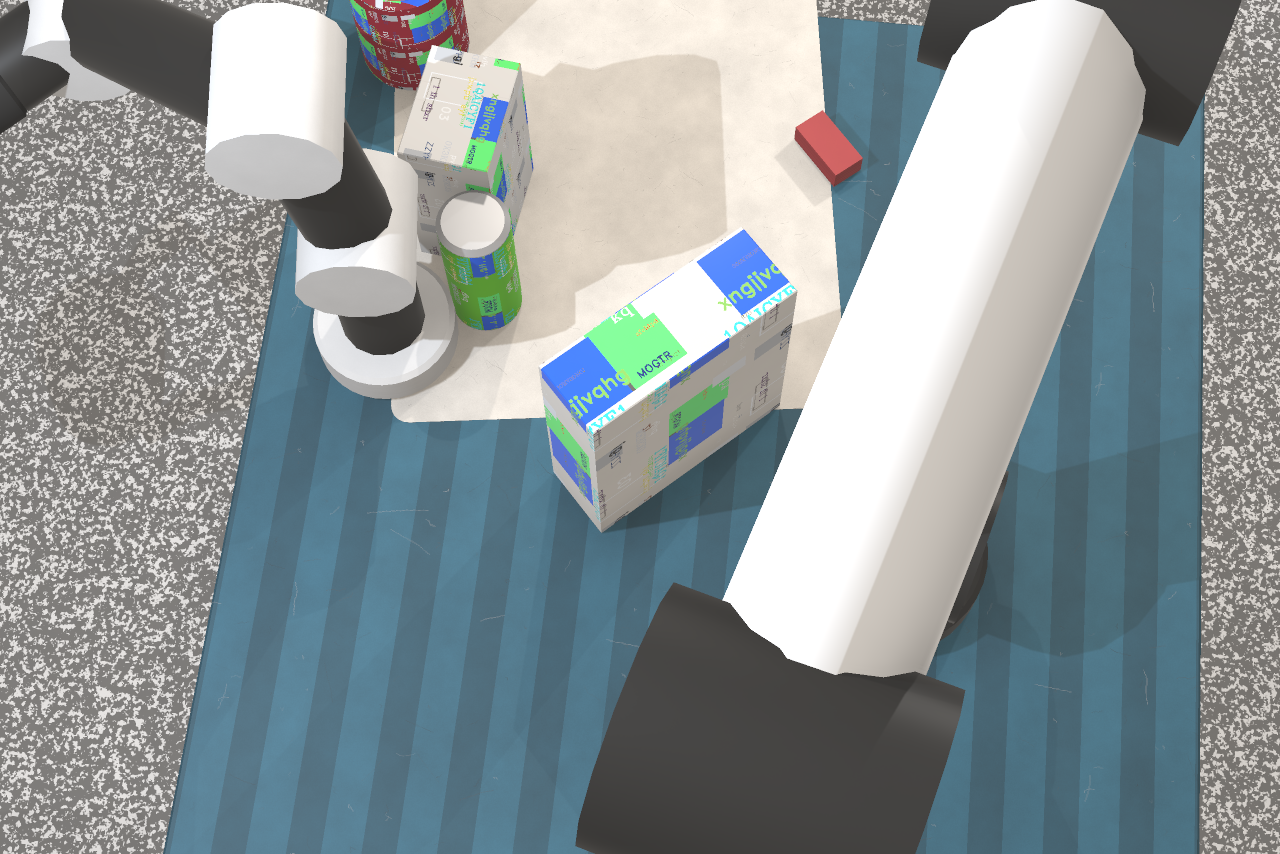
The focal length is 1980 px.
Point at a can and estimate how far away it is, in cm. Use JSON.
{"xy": [479, 259], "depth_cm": 138.3}
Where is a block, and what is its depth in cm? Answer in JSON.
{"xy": [828, 148], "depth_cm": 153.4}
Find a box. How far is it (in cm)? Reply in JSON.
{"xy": [668, 378], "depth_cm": 126.6}
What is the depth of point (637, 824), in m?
0.723
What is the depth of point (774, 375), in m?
1.406
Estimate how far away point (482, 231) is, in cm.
138.2
